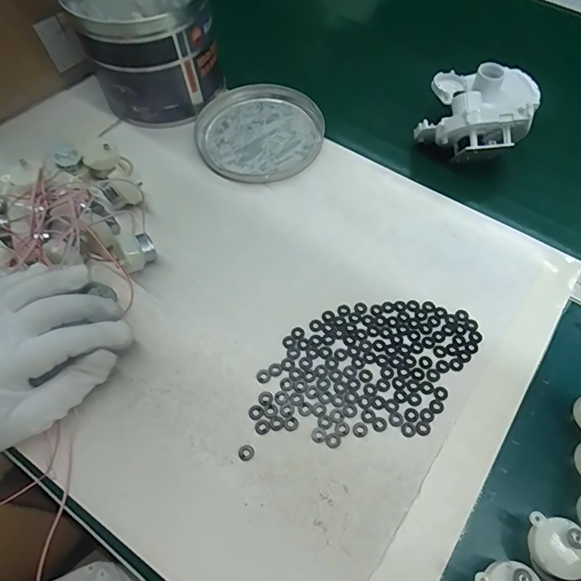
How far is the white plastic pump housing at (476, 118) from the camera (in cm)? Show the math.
Opposite edges: (415, 127), (531, 127)
True size ≈ 11.8 cm
Apparent size = 531 - 415 = 116 px
Focal length ≈ 410 px
Depth = focal length × true size / apparent size = 410 × 11.8 / 116 = 41.7 cm
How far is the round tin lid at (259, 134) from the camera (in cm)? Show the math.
Opposite edges: (193, 133), (325, 133)
True size ≈ 13.7 cm
Apparent size = 325 - 193 = 132 px
Depth = focal length × true size / apparent size = 410 × 13.7 / 132 = 42.6 cm
